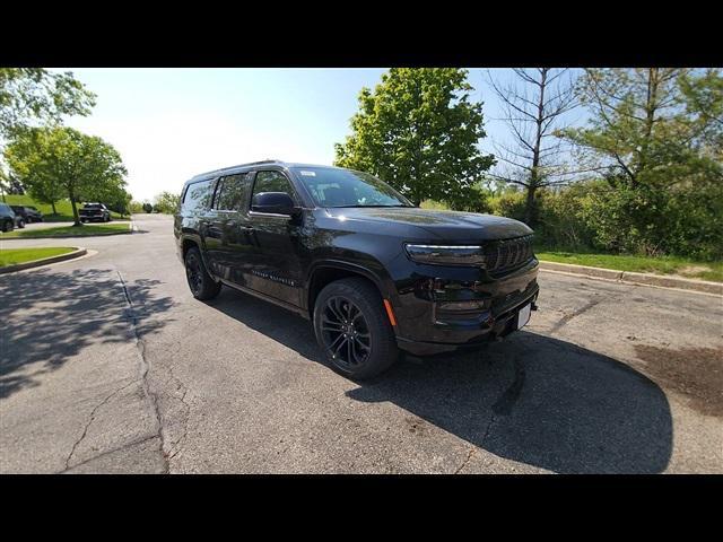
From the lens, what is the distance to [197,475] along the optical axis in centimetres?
187

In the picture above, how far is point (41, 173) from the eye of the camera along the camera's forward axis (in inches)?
821

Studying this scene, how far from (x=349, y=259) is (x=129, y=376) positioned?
2.32m

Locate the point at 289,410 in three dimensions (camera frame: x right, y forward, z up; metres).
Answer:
(-0.54, 2.49, -1.06)

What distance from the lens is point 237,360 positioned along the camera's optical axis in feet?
10.8

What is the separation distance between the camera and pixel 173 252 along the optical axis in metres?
11.2

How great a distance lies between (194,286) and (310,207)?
3.30 meters

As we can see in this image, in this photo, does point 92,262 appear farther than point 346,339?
Yes

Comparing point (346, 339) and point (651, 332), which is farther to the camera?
point (651, 332)

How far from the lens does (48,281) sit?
6.83 meters

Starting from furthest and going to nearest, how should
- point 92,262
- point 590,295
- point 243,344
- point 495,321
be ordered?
1. point 92,262
2. point 590,295
3. point 243,344
4. point 495,321

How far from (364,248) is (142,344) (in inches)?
114

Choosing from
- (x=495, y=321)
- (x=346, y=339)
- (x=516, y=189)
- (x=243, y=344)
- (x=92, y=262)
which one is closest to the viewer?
(x=495, y=321)

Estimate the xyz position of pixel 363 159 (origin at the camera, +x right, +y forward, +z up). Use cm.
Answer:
(7, 1351, 458)

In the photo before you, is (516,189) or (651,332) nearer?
(651,332)

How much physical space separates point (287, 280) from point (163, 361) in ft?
4.85

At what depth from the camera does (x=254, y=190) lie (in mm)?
3924

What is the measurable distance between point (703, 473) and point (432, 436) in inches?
59.3

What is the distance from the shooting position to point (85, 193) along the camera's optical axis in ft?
78.4

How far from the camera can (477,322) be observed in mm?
2332

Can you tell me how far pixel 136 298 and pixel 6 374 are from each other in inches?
101

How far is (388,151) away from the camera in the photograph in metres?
13.1

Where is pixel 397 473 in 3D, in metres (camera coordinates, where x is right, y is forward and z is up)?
(0.20, 1.88, -1.16)
